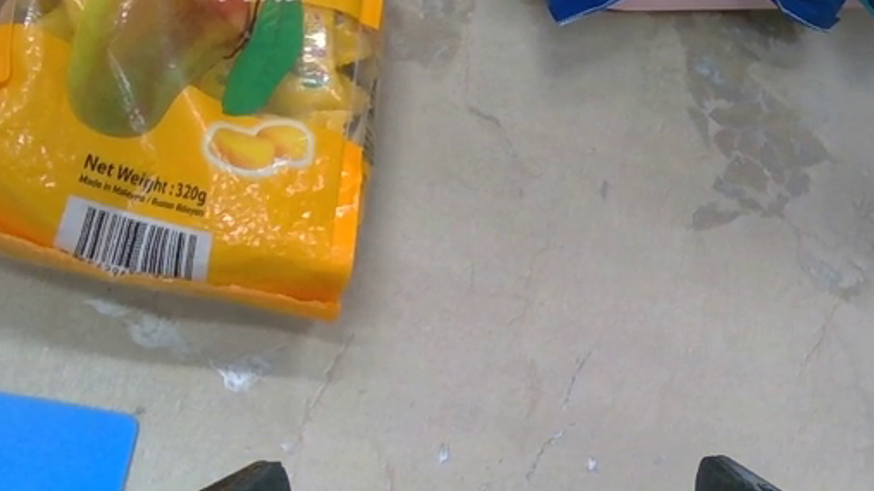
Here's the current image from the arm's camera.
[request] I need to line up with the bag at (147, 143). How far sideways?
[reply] Estimate: 11.4 centimeters left.
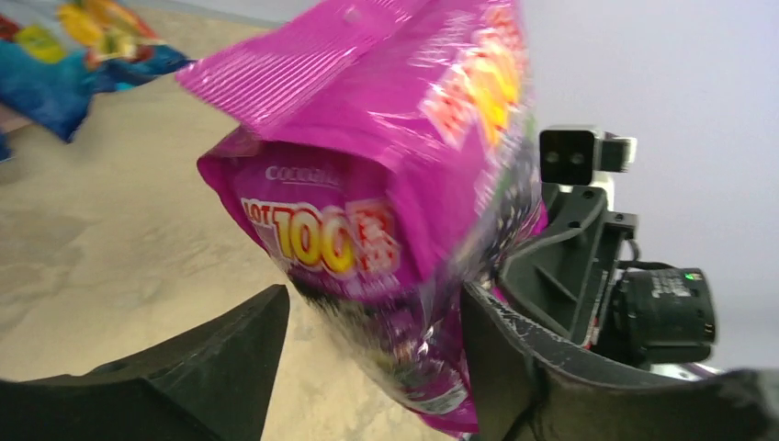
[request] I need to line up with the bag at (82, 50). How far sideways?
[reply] Estimate: 26.8 centimeters left.
